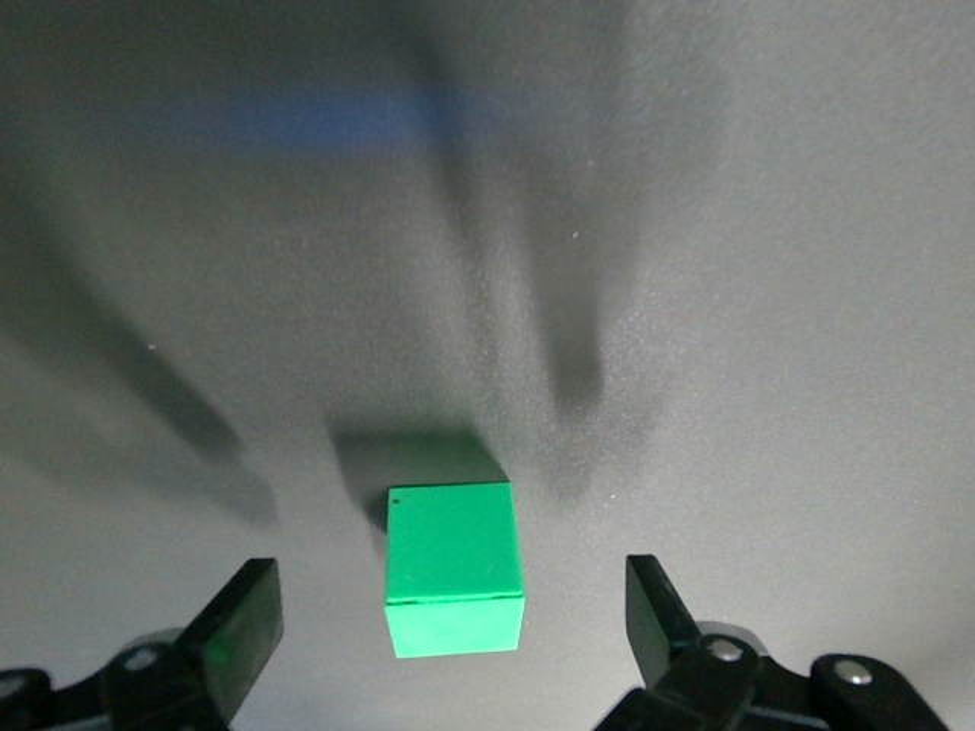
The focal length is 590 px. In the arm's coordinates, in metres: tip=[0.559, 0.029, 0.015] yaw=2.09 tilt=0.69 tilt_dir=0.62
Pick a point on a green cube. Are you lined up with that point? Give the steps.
Green cube: at (454, 585)
Spot straight below the gripper: (455, 595)
Error right in the image ≈ 0.000 m
Error up in the image ≈ 0.018 m
Image right, in the arm's axes = (cos(yaw), sin(yaw)) = (cos(2.09), sin(2.09)) = (-0.496, 0.868)
Image up, in the arm's axes = (-sin(yaw), cos(yaw)) = (-0.868, -0.496)
Move = error right × image right + error up × image up = 0.000 × (-0.496, 0.868) + 0.018 × (-0.868, -0.496) = (-0.016, -0.009) m
New position = tip + move = (0.559, 0.029) + (-0.016, -0.009) = (0.543, 0.020) m
Distance to move = √((-0.016)² + (-0.009)²) = 0.018 m
Lined up (within 0.02 m)? 0.018 < 0.02, so yes
